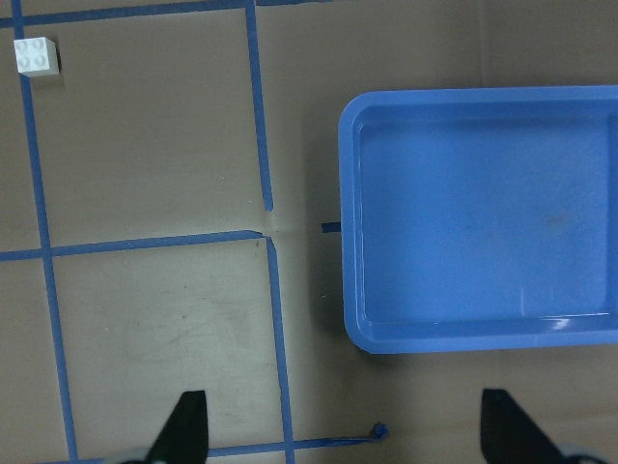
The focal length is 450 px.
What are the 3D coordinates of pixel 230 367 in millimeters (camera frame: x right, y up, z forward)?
(-91, -151, 493)

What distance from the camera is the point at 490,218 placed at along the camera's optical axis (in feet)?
1.581

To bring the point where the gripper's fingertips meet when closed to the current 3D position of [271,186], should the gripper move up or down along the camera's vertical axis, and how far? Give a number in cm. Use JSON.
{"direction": "up", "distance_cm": 10.7}

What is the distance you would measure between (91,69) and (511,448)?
0.504 meters

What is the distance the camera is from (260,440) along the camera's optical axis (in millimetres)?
500

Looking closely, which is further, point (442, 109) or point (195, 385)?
point (195, 385)

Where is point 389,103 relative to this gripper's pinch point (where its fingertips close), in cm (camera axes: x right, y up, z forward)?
(6.3, 18.4, 28.0)

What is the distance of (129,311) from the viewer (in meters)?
0.487

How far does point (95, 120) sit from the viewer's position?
471mm

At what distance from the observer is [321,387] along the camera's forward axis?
496mm

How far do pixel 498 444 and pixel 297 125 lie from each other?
39.1cm

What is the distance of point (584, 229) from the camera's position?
484mm

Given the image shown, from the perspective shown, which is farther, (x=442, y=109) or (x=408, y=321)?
(x=408, y=321)

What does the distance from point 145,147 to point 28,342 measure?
0.821ft

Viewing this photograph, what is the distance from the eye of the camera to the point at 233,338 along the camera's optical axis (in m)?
0.490

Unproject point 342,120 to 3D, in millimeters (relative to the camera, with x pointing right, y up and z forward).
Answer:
(29, 109, 441)

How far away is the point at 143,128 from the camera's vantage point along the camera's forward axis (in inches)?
18.60

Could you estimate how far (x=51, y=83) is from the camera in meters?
0.468

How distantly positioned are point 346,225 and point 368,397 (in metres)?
0.199

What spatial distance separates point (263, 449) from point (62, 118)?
421 mm

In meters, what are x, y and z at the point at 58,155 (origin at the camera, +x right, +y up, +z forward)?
(-0.271, 0.081, 0.474)

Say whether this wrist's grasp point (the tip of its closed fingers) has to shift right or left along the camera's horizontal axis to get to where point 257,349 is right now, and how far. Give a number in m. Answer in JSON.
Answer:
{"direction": "left", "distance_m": 0.073}

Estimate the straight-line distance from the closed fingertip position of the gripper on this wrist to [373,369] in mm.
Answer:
352

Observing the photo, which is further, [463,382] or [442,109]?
[463,382]

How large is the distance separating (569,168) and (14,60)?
600 mm
